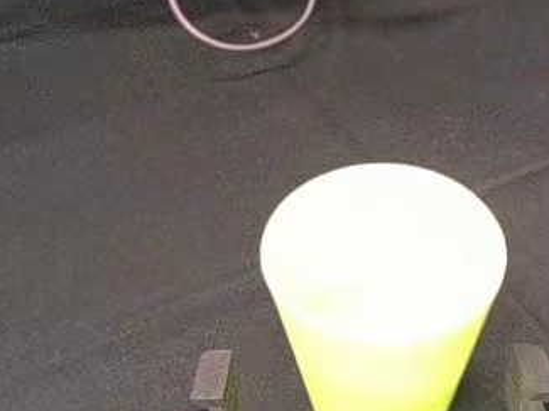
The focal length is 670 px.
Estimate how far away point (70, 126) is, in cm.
35.5
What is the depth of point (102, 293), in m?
0.270
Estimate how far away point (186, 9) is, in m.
0.444
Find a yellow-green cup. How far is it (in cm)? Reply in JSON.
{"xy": [414, 251], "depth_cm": 20.1}
